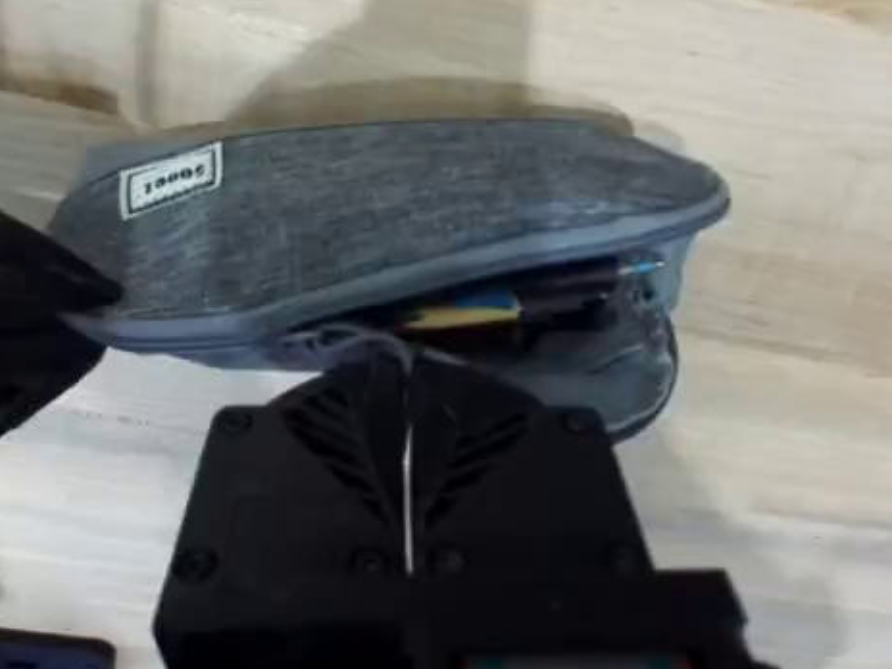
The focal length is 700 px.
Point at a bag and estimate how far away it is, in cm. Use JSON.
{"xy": [272, 235], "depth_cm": 21.2}
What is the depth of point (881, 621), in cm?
40.6
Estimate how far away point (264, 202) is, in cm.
21.9
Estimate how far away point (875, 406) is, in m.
0.34
